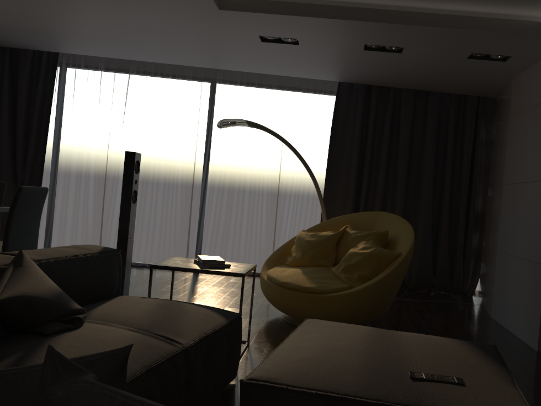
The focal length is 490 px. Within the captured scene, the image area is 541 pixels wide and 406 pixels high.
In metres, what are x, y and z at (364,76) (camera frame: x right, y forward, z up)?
(1.06, 5.42, 1.43)

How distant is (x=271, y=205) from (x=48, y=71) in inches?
125

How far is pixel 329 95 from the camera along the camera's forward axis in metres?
6.31

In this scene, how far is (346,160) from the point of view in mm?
5953

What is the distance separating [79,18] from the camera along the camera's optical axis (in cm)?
459

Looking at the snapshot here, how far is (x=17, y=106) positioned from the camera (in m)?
6.22

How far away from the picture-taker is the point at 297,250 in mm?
4541

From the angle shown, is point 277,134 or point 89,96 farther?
point 89,96

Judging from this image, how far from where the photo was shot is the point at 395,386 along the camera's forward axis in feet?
5.71

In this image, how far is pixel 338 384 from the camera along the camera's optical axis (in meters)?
1.76

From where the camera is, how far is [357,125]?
19.3 ft

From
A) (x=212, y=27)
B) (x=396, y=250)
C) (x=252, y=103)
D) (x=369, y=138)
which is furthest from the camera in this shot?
(x=252, y=103)

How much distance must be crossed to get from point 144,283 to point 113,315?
3119mm

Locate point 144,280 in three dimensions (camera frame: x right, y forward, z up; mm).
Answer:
(-1386, 5543, -855)

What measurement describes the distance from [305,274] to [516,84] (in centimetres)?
292

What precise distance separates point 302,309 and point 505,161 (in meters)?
2.75

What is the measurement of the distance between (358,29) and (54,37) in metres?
3.27

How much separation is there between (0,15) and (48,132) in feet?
5.61

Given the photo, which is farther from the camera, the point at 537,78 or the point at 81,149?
the point at 81,149

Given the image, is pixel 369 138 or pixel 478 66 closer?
pixel 478 66

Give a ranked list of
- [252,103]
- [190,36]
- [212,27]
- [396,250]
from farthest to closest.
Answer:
[252,103]
[190,36]
[212,27]
[396,250]

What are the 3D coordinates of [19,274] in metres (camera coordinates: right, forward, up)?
(-1.03, 2.11, -0.29)

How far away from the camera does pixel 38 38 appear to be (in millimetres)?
5431
